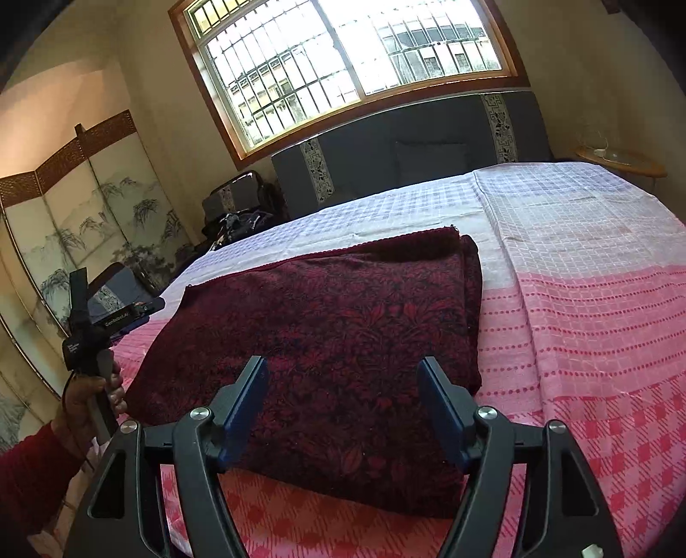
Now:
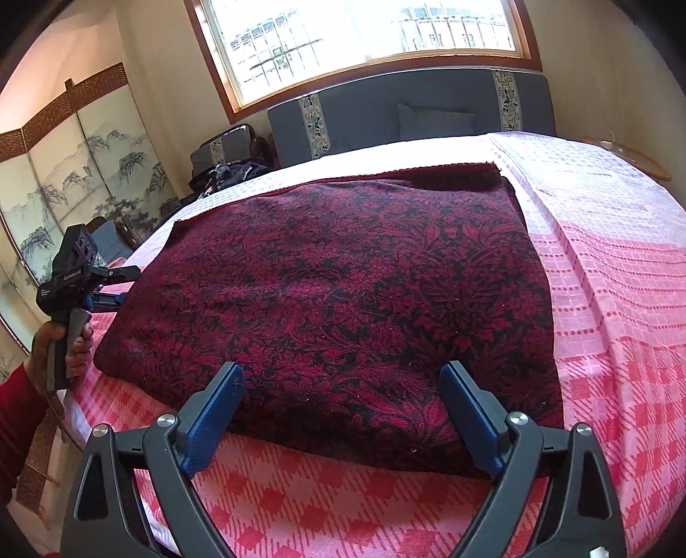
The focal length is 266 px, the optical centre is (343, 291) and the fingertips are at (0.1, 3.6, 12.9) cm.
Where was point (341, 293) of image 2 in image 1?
[299, 368]
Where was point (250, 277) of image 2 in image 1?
[242, 350]
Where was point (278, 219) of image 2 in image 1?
[265, 298]
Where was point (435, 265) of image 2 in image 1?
[373, 341]
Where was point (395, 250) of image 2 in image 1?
[344, 331]
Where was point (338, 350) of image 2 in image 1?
[289, 410]
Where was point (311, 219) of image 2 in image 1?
[288, 300]
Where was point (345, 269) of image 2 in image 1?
[306, 348]
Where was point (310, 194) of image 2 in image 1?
[290, 274]
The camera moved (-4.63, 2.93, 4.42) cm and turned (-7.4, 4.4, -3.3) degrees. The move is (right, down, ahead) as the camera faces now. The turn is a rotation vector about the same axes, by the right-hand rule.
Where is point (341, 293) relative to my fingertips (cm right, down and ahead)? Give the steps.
In image 1: (299, 368)
Lens distortion: small
Corrected for the turn = (299, 368) rotated by (7.4, -4.4, 3.3) degrees = (276, 330)
Parallax in x = 276 − 341 = -65 px
Pixels from centre = 276 − 343 = -67 px
Depth = (focal length × move right − pixels from centre × move ahead) / parallax = (266 × (-4.63) − (-67) × 4.42) / (-65) = (-1231.58 − (-296.14)) / (-65) = -935.44 / (-65) = 14.4 cm
Right of the camera = (x − centre x) × depth / focal length = (341 − 343) × 14.4 / 266 = -0.1 cm
Down from the camera = (y − centre y) × depth / focal length = (293 − 291) × 14.4 / 266 = 0.1 cm
Offset = (right, down, depth) − fingertips = (-0.1, 0.1, 14.4) − (0.1, 3.6, 12.9) = (-0.2, -3.5, 1.5) cm
Is that point where the fingertips would close? no
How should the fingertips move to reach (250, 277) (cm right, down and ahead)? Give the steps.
In image 1: (242, 350)
Lens distortion: too large to triangulate
Depth ≈ 18.3 cm
Right of the camera ≈ -6.7 cm
Down from the camera ≈ -1.1 cm
Offset = (right, down, depth) − fingertips = (-6.7, -1.1, 18.3) − (0.1, 3.6, 12.9) = (-6.8, -4.7, 5.4) cm
Is that point where the fingertips would close? no
